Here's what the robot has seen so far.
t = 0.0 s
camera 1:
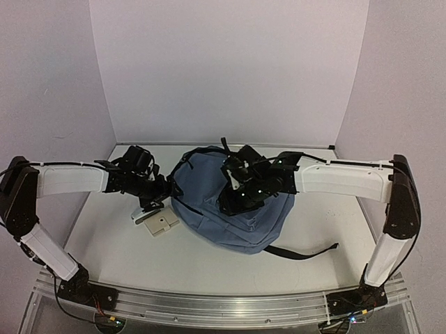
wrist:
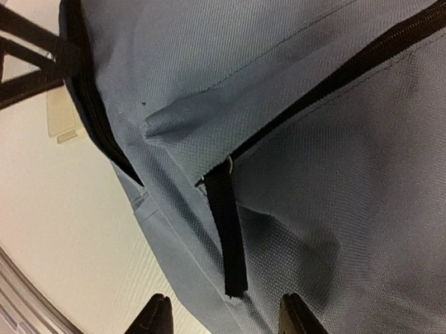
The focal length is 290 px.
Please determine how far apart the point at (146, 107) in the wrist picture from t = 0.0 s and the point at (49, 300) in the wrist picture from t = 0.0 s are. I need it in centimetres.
Approx. 29.2 cm.

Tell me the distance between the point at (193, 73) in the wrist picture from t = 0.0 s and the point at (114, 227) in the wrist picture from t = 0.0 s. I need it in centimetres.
Approx. 18.3 cm.

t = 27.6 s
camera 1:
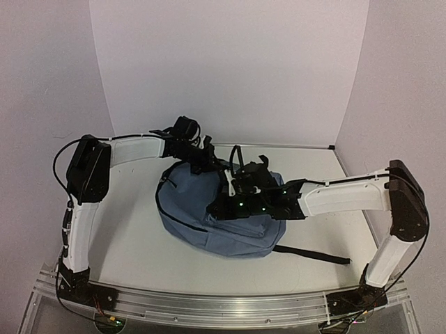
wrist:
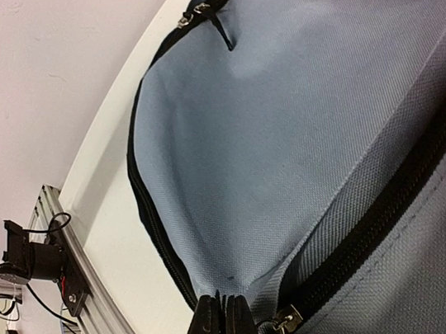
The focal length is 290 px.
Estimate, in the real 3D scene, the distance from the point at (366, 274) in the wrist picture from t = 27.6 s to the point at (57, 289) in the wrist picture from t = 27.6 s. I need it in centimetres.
Approx. 54.3 cm.

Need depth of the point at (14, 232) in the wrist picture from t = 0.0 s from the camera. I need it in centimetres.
Approx. 29.9 cm.

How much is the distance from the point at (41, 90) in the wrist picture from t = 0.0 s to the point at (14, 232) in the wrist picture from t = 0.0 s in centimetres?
Approx. 27.4 cm.

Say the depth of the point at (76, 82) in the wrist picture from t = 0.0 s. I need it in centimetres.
Approx. 15.9 cm.

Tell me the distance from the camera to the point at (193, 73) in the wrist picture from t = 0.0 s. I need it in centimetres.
Approx. 14.1 cm.

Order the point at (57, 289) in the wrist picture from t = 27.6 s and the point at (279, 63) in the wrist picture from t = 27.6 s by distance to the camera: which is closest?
The point at (279, 63) in the wrist picture from t = 27.6 s.

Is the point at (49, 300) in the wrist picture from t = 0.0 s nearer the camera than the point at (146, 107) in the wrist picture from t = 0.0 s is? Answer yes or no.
No.

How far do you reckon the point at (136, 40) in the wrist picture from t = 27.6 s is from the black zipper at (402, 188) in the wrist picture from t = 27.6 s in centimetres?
Approx. 58.0 cm.

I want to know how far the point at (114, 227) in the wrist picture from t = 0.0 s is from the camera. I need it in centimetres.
Approx. 25.9 cm.

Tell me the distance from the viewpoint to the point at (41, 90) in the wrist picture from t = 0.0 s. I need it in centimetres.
Approx. 12.9 cm.

